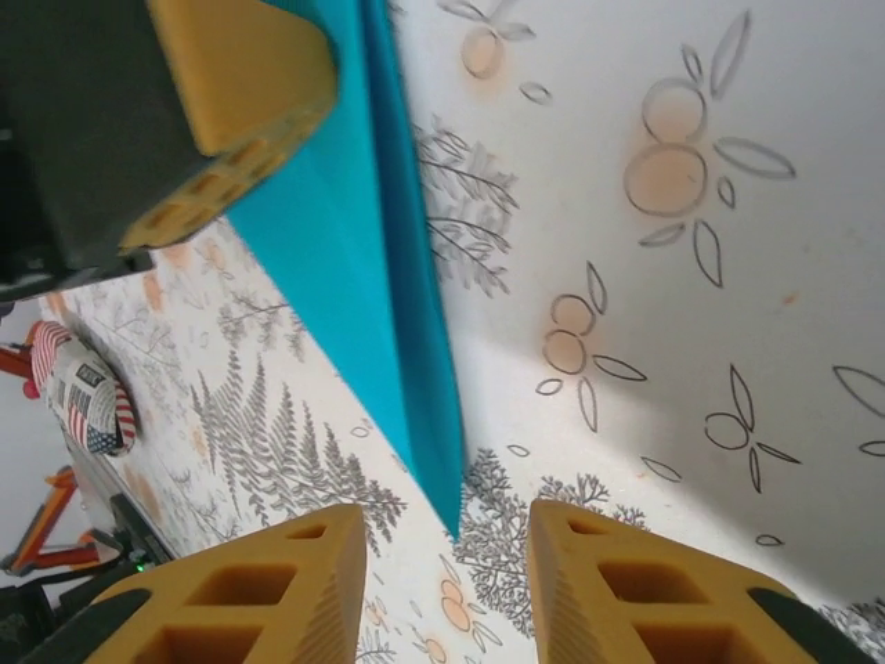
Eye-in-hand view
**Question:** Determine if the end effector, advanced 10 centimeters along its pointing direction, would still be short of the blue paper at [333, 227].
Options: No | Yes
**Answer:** No

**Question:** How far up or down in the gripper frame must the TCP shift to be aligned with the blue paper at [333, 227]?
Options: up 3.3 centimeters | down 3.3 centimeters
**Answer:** up 3.3 centimeters

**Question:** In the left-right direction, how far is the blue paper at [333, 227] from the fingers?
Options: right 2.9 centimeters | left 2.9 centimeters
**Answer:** left 2.9 centimeters

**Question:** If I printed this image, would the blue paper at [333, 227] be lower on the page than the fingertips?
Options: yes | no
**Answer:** no

